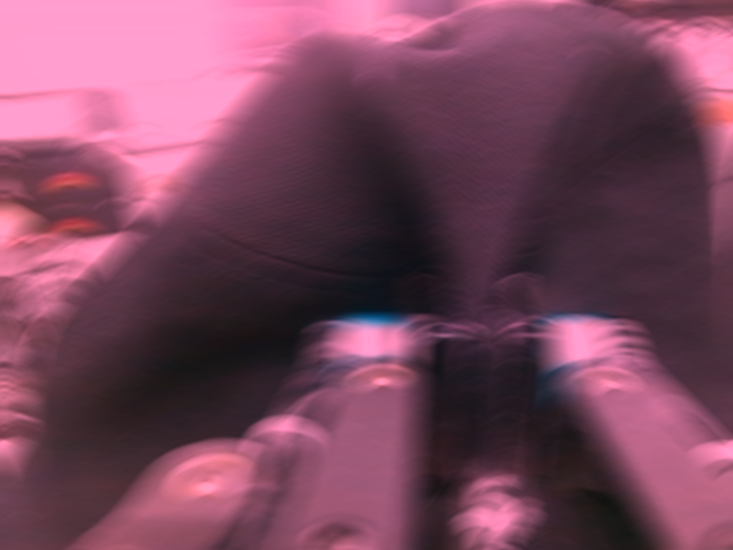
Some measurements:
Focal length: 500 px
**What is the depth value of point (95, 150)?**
1.5 m

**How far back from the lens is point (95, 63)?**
1.5 m

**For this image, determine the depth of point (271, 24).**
1.9 m

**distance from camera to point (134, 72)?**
1.6 m

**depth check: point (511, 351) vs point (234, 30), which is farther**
point (234, 30)

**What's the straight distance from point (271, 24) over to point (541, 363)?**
2.0 m

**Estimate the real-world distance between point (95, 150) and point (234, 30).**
0.7 m

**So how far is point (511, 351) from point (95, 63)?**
1.8 m

